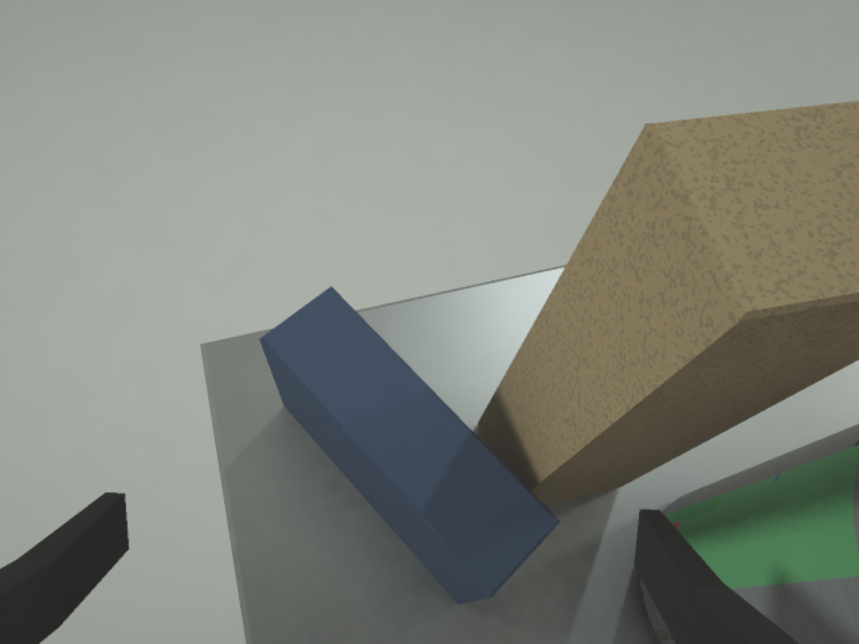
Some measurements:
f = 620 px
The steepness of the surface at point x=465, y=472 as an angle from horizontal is 0°.
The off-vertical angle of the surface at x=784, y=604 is 0°.
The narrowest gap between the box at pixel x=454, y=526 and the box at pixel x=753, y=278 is 0.5 cm.
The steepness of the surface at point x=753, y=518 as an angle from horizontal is 90°.
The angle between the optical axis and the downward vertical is 26°.
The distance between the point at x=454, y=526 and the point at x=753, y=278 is 9.7 cm.
